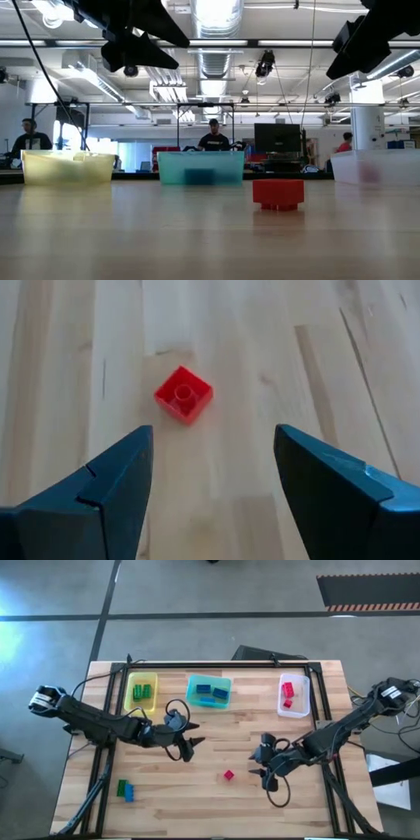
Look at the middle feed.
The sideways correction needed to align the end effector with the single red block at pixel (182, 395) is 0.018 meters left.
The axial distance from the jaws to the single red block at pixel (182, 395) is 0.128 meters.
